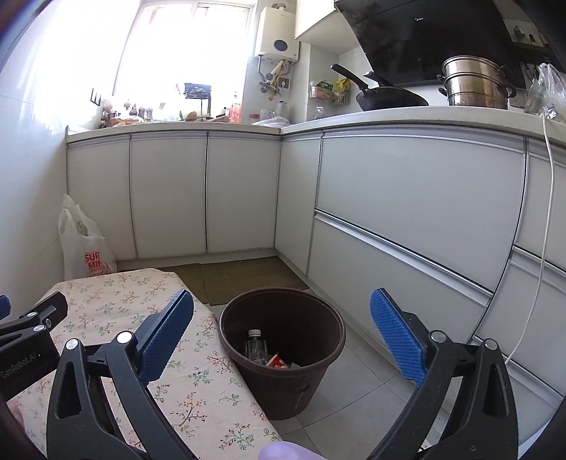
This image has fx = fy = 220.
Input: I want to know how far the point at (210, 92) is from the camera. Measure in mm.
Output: 1233 mm
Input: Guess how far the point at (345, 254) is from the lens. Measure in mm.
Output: 756 mm
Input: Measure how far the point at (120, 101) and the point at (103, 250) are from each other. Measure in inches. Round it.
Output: 47 in
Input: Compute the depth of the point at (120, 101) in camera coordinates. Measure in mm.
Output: 1098 mm
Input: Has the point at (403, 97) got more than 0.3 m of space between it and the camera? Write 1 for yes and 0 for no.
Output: 1
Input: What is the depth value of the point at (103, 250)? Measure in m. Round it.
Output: 0.80 m
